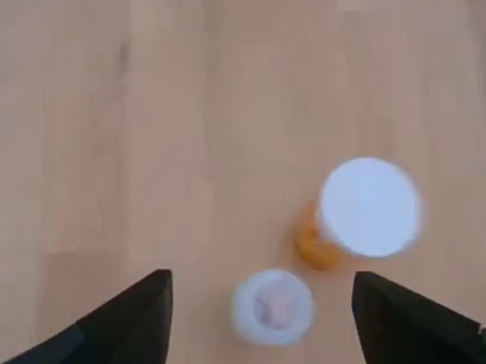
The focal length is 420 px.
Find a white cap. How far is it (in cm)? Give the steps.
Location: (370, 212)
Opposite edges: (317, 207), (419, 207)
Size in the image = 419 - 317 = 102 px
Physical size ~ 4.6 cm
Depth = focal length * physical size / size in the image = 420 * 4.6 / 102 = 18.9 cm
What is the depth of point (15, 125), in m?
0.250
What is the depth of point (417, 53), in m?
0.289
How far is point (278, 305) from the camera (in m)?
0.178
